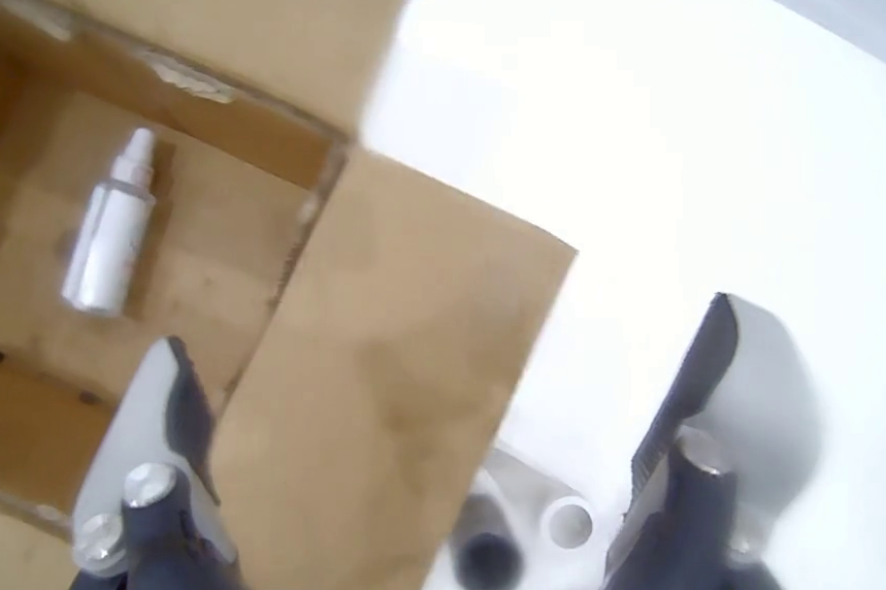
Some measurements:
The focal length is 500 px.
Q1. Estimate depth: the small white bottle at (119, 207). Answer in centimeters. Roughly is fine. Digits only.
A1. 34

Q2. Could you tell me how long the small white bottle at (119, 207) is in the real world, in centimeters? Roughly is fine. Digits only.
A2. 14

